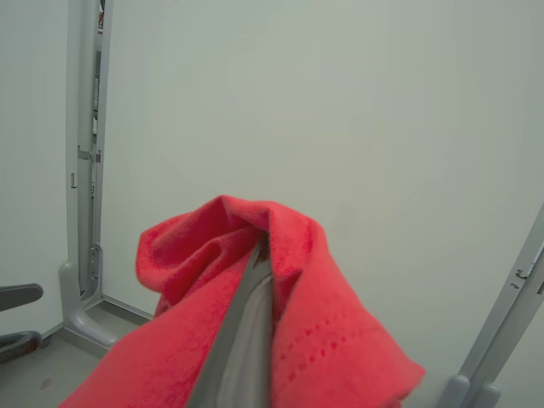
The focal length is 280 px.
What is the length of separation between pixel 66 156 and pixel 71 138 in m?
0.041

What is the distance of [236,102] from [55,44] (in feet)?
1.156

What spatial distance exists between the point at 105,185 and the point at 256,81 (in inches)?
19.15

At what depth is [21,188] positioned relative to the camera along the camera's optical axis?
52.0cm

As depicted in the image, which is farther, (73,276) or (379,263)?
(73,276)

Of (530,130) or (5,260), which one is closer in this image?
(530,130)

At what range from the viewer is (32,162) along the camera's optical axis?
0.526m

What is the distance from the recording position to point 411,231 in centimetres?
55.9

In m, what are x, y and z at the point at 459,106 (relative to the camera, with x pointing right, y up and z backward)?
(0.336, 0.174, -0.485)

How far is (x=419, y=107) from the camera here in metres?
0.502

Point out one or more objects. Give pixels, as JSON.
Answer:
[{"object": "red garment", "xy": [320, 340]}]

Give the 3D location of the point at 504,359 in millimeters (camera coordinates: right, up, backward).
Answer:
(486, -326, -555)

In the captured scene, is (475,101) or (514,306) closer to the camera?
(475,101)

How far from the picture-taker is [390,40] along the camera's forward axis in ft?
1.592

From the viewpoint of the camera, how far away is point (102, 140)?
2.292 feet

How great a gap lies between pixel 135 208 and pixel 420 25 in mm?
742

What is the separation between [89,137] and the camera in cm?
67.0

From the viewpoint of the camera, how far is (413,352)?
1.980 ft
